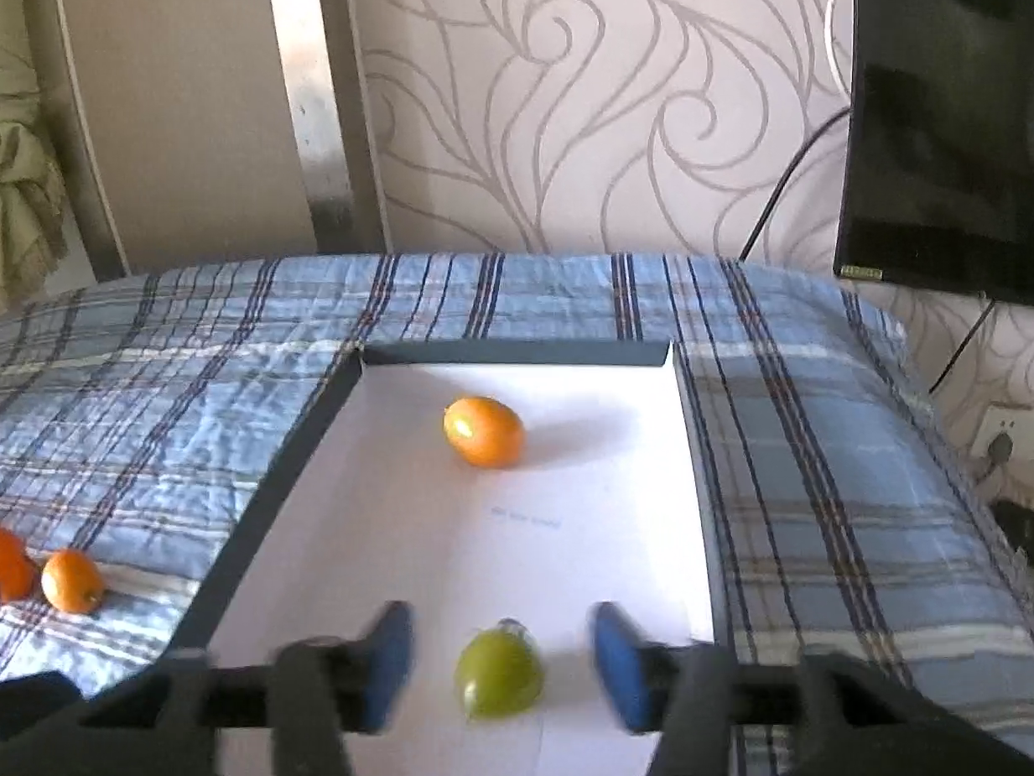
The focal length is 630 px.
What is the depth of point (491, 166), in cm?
56.5
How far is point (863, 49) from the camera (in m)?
0.353
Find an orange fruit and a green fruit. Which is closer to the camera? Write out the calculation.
Orange fruit: pixel (484, 430), depth ~ 27.7 cm
Green fruit: pixel (498, 673), depth ~ 18.3 cm
Depths: 18.3 < 27.7
Closer: green fruit
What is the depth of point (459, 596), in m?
0.236
